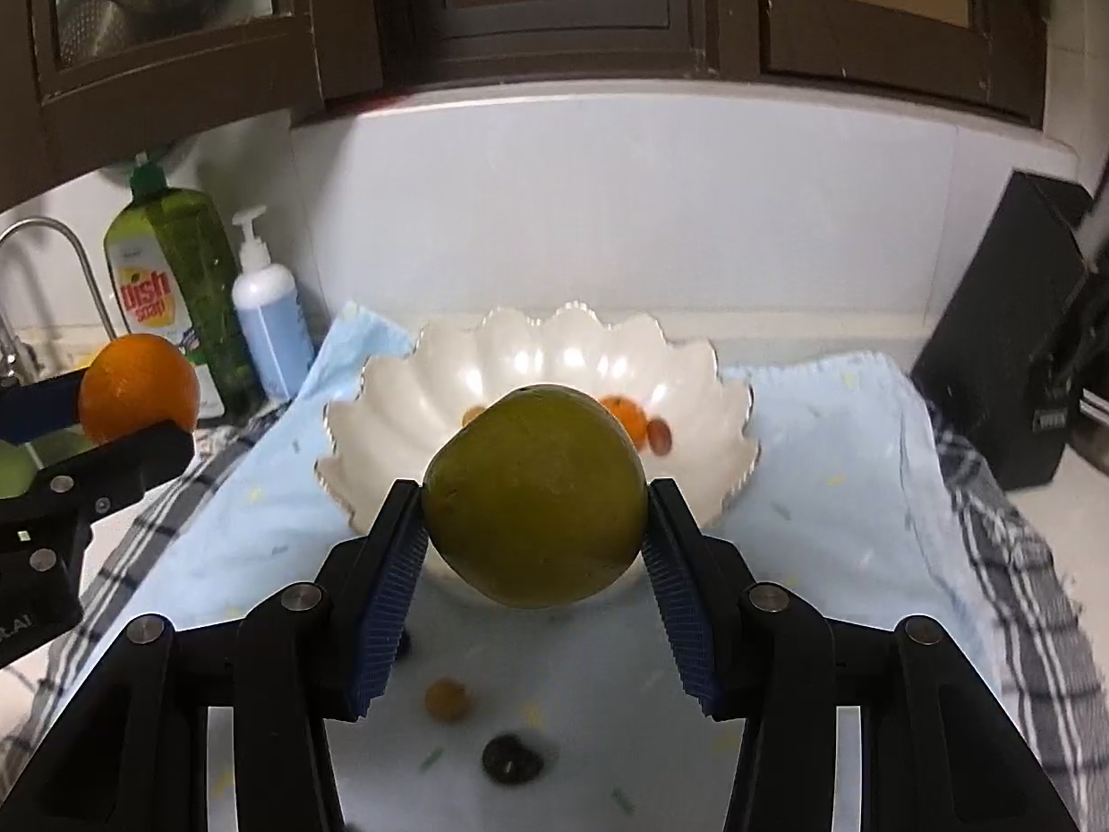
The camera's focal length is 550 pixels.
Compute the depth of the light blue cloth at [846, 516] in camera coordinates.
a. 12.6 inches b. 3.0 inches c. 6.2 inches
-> a
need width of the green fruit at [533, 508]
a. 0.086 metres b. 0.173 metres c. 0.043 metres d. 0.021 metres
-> c
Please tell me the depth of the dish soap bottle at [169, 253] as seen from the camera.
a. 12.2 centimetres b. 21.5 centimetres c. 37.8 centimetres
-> c
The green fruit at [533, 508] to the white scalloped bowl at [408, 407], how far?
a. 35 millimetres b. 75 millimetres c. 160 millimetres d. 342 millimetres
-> d
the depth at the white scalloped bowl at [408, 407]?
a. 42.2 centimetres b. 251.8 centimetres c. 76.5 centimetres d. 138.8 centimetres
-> a
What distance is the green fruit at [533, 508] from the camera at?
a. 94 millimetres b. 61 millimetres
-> a
